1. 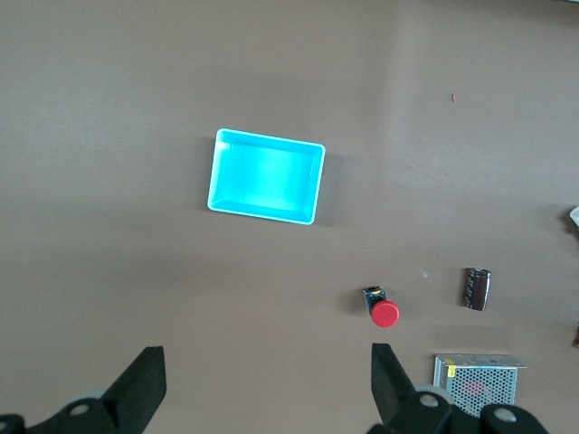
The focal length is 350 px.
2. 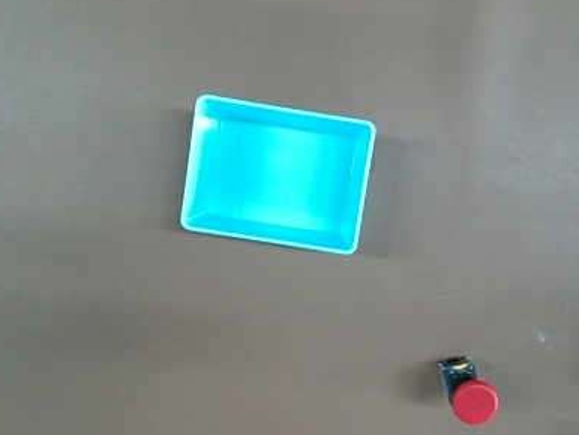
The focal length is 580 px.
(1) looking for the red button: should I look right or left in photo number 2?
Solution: right
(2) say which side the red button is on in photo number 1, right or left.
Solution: right
